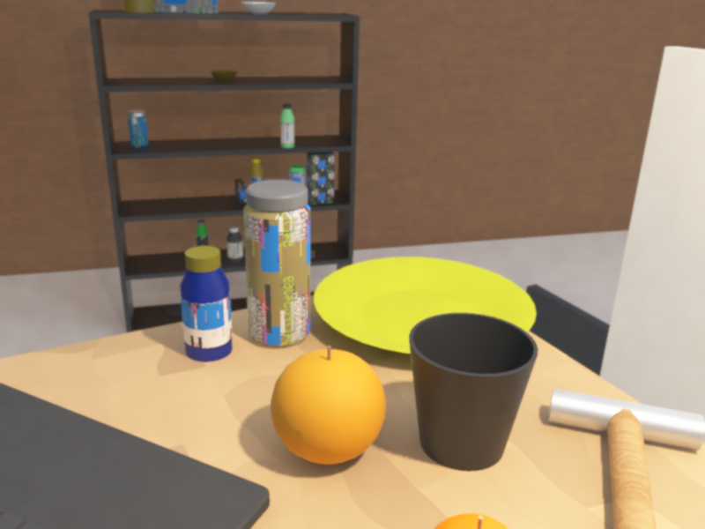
- distance from camera to the plate at (412, 296) (cm): 74
- farther object (the bottle at (205, 306) | the hammer at (628, 444)): bottle
- viewer distance to the spot at pixel (482, 433) (cm): 47
- more distant of the spot at pixel (389, 270) / the cup at (465, 401): spot at pixel (389, 270)
